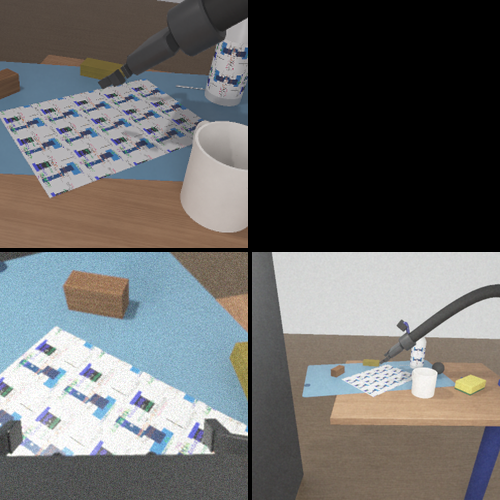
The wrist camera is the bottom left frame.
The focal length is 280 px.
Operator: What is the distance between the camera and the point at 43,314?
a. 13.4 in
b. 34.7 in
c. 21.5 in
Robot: a
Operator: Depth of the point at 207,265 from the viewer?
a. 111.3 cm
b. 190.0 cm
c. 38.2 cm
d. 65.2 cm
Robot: b
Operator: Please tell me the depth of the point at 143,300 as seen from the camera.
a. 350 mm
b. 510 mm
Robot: a
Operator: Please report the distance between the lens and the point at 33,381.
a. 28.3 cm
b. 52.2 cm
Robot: a
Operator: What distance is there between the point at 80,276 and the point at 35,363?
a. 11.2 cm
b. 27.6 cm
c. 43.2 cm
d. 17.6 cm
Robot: a
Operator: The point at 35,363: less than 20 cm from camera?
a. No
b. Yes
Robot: a
